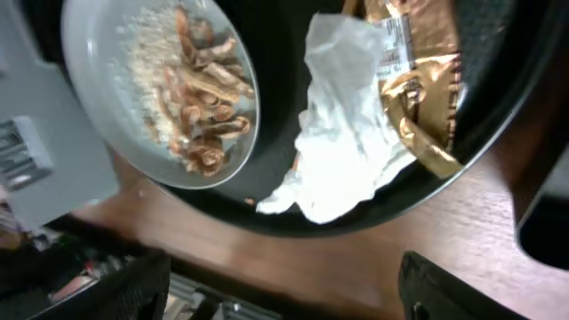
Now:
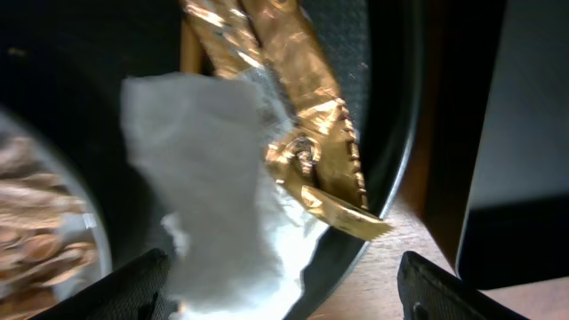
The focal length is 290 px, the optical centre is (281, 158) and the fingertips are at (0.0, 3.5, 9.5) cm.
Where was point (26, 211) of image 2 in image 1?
[224, 87]
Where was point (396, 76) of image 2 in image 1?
[526, 44]
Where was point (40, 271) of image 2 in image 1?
[218, 128]
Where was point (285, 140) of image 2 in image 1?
[401, 79]
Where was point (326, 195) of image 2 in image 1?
[419, 129]
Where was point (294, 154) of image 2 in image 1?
[404, 91]
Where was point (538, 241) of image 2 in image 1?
out of view
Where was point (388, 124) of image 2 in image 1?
[501, 91]
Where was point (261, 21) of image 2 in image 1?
out of view
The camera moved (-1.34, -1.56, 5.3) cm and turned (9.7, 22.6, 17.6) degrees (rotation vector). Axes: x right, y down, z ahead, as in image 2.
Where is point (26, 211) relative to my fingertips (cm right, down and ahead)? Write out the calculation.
In image 1: (224, 87)
Lens distortion: small
With the camera's turn undone = (224, 87) rotated by (-9.7, -22.6, -17.6) degrees = (77, 172)
Disparity in x = 77 − 26 = 51 px
Pixels from centre = 77 − 281 = -204 px
Depth = (focal length × move right − pixels from centre × move ahead) / disparity = (290 × (-1.34) − (-204) × 5.3) / 51 = (-388.6 − (-1081.2)) / 51 = 692.6 / 51 = 13.6 cm
Right of the camera ≈ -12.2 cm
Down from the camera ≈ 2.5 cm
From the fingertips = (right, down, depth) − fingertips = (-12.2, 2.5, 13.6) − (0.0, 3.5, 9.5) = (-12.2, -1.0, 4.1) cm
Between the fingers? no
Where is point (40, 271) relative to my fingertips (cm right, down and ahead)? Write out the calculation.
In image 1: (218, 128)
Lens distortion: small
With the camera's turn undone = (218, 128) rotated by (-9.7, -22.6, -17.6) degrees = (81, 221)
Disparity in y = 221 − 271 = -50 px
Pixels from centre = 221 − 158 = 63 px
Depth = (focal length × move down − pixels from centre × move ahead) / disparity = (290 × (-1.56) − 63 × 5.3) / (-50) = (-452.4 − 333.9) / (-50) = -786.3 / (-50) = 15.7 cm
Right of the camera ≈ -13.3 cm
Down from the camera ≈ 6.2 cm
From the fingertips = (right, down, depth) − fingertips = (-13.3, 6.2, 15.7) − (0.0, 3.5, 9.5) = (-13.3, 2.7, 6.2) cm
Between the fingers? no
